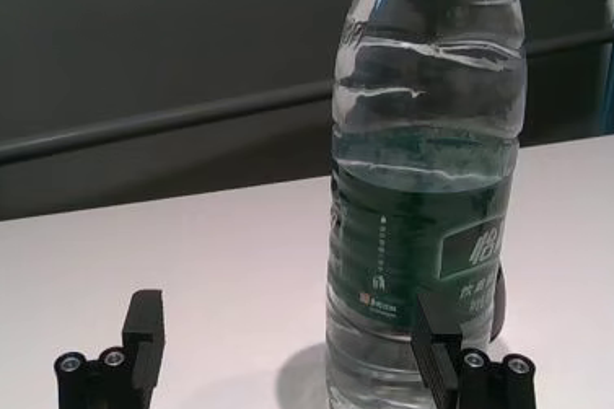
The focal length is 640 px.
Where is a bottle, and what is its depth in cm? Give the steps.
Pixel: (429, 87)
Edge pixels: (334, 125), (516, 139)
Span in the image = √((516 - 334)² + (139 - 125)²) = 183 px
Real span ≈ 5.8 cm
Depth = focal length · real span / span in the image = 640 · 5.8 / 183 = 20.3 cm
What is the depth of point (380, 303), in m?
0.22
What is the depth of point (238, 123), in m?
0.97
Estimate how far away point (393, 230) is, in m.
0.21
